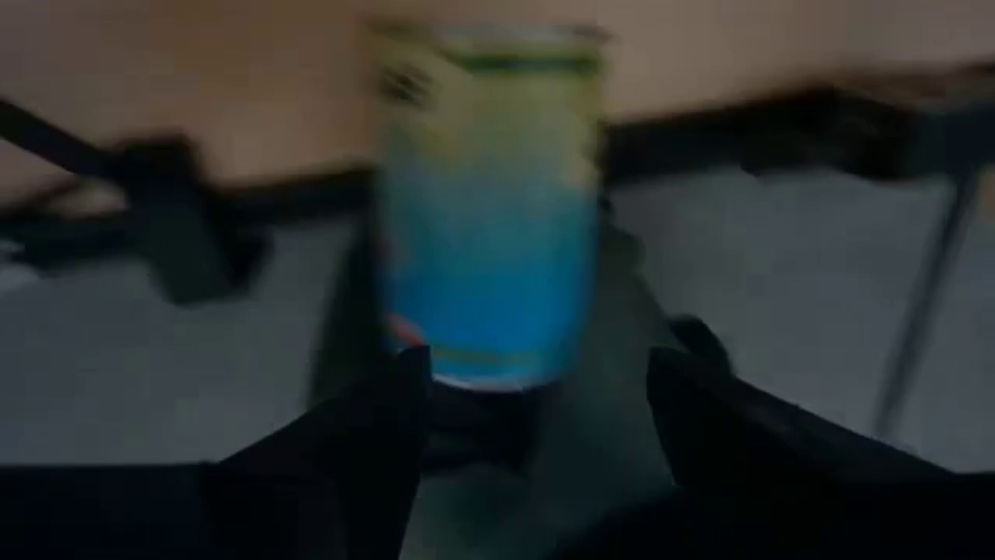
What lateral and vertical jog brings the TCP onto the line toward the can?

0.013 m left, 0.059 m up

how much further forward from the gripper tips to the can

0.043 m

